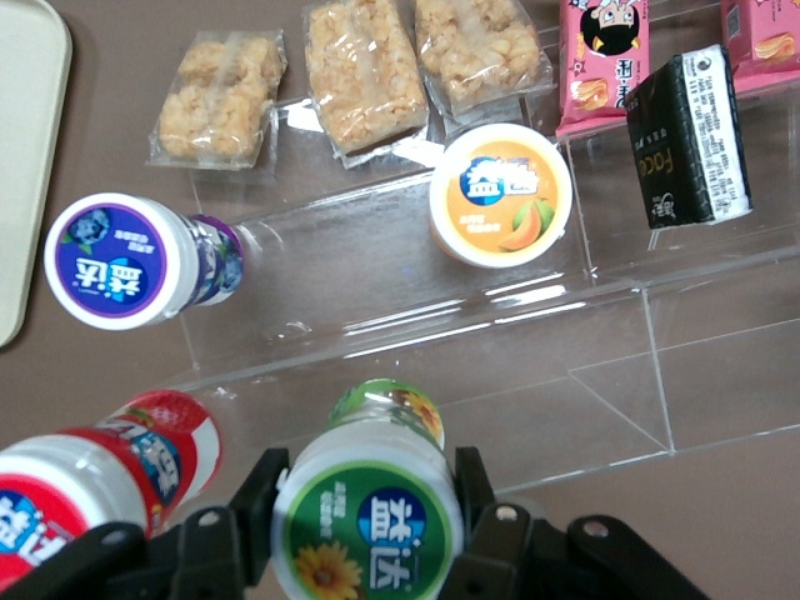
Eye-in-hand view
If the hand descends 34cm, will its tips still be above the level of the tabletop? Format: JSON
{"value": false}
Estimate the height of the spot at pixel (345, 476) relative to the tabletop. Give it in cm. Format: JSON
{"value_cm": 23.3}
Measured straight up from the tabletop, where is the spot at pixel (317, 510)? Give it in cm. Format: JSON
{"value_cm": 23.3}
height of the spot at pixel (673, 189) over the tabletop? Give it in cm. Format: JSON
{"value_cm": 12.7}
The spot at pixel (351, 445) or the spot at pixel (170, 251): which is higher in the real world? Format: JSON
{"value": "spot at pixel (351, 445)"}
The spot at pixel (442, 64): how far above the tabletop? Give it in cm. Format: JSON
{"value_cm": 4.7}
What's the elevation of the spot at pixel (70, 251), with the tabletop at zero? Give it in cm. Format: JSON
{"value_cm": 17.3}
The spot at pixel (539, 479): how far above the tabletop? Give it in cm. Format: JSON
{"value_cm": 0.0}
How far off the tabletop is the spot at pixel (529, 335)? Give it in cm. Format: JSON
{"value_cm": 0.0}
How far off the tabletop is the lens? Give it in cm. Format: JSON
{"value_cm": 35.6}
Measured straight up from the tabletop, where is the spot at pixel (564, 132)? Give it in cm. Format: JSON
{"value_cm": 5.5}
